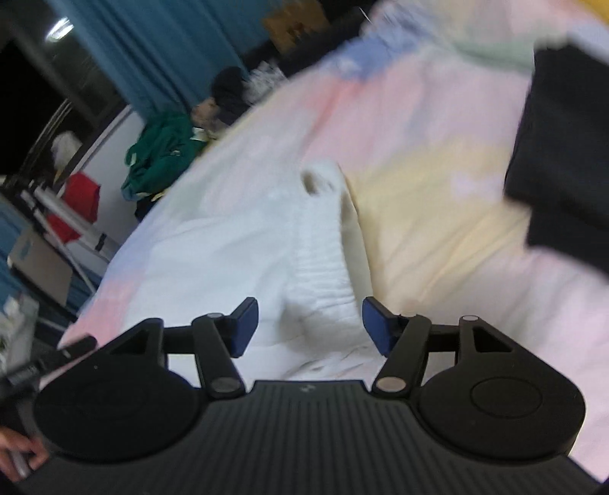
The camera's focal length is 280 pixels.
The point at (x=321, y=110) vs the point at (x=512, y=245): how much deeper into the scene is the first? Answer in a sentence. -> Depth-wise, the point at (x=321, y=110) exceeds the point at (x=512, y=245) by 24.0 cm.
Depth to the point at (x=442, y=291), please. Answer in a sentence. -> In camera coordinates, the point at (x=442, y=291) has a depth of 22.2 cm.
Roughly how much farther back than the point at (x=289, y=100) is the point at (x=86, y=177)? Answer in a sentence. -> The additional distance from the camera to the point at (x=86, y=177), beyond the point at (x=289, y=100), is 53.2 cm.
camera to the point at (x=400, y=124) distance pls
Answer in a sentence. -> From the lens, the point at (x=400, y=124) is about 34.2 cm away.
